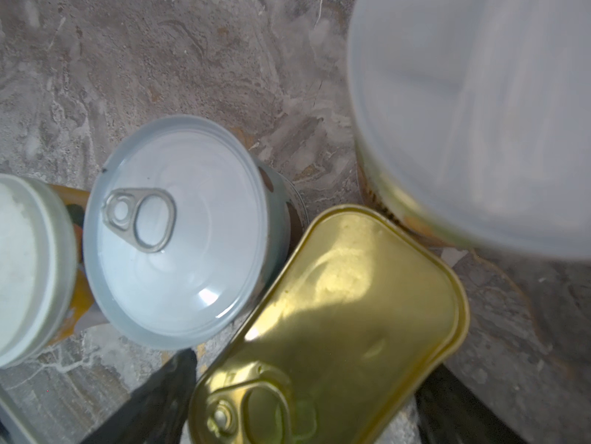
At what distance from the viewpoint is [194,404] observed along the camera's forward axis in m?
0.08

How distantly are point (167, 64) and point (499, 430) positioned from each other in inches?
9.11

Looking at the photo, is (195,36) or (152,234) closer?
(152,234)

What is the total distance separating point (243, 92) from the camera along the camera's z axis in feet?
0.51

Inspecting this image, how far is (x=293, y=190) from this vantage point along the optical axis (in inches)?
5.41

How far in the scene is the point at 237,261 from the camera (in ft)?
0.26

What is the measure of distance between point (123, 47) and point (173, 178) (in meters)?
0.17

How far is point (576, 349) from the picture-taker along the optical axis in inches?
4.01

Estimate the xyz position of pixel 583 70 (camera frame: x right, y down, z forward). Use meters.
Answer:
(0.048, -0.024, 0.040)

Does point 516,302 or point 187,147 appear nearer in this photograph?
point 187,147

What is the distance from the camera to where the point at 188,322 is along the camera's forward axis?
0.08 m

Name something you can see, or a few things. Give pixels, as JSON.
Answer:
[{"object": "gold-topped tin", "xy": [347, 307]}]

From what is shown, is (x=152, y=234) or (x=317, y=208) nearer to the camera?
(x=152, y=234)

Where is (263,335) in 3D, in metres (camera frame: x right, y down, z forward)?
(-0.011, 0.035, 0.083)

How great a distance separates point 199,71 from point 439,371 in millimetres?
196

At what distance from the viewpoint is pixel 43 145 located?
0.650 feet

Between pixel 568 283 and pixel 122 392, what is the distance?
0.24m

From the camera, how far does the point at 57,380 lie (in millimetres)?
174
